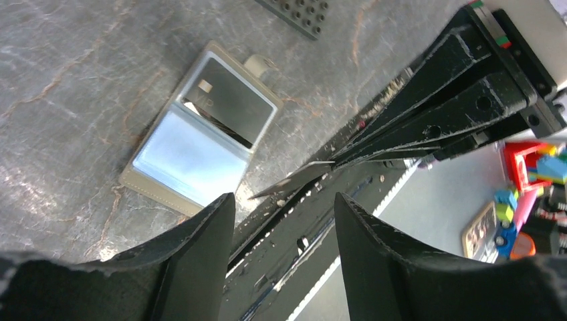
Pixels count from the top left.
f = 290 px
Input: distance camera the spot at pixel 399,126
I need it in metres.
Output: around 0.185 m
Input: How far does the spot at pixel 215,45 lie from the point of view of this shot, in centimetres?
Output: around 28.1 cm
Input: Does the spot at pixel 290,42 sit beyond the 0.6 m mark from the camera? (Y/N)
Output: N
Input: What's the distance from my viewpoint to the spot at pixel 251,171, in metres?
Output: around 0.324 m
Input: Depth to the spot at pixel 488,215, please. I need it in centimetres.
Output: around 69.0 cm
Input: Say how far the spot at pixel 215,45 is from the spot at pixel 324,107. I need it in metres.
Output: around 0.156 m
